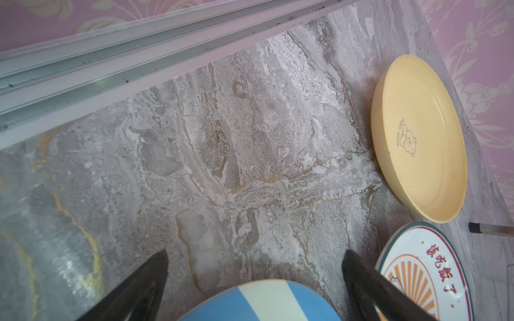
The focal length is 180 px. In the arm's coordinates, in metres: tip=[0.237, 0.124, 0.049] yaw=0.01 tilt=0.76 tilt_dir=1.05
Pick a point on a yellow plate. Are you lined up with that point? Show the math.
Yellow plate: pixel (418, 139)
Where the gripper would land if lowered vertically: (228, 242)
Gap right in the image ≈ 0.281 m
Gap up in the image ≈ 0.101 m
Image right, in the arm's axes = (cos(yaw), sin(yaw)) = (cos(0.01), sin(0.01)) = (1.000, 0.010)
Image up, in the arm's axes = (-sin(yaw), cos(yaw)) = (-0.010, 1.000)
Move = gap right × image right + gap up × image up = 0.281 × (1.000, 0.010) + 0.101 × (-0.010, 1.000) = (0.280, 0.104) m
Goal = tip + move = (0.237, 0.124) + (0.280, 0.104) = (0.517, 0.228) m
Length of the move = √(0.280² + 0.104²) = 0.299 m
Lined up (within 0.02 m)? 0.299 ≥ 0.02, so no
